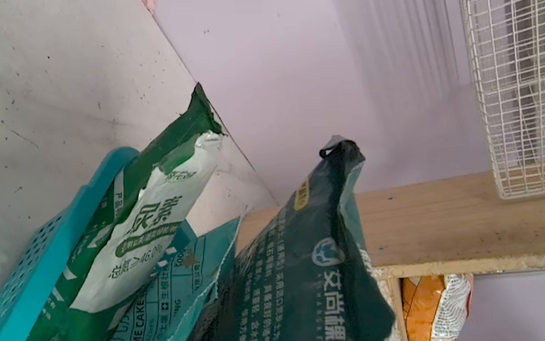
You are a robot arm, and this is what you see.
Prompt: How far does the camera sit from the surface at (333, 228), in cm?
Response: 24.9 centimetres

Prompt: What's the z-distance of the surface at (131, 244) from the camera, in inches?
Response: 9.7 inches

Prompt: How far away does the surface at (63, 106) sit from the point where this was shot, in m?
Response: 0.392 metres

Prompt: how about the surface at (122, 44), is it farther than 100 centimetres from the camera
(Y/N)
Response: N

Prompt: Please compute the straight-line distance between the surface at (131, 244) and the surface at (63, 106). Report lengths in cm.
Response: 20.9 centimetres

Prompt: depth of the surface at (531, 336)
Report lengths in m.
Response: 0.892 metres

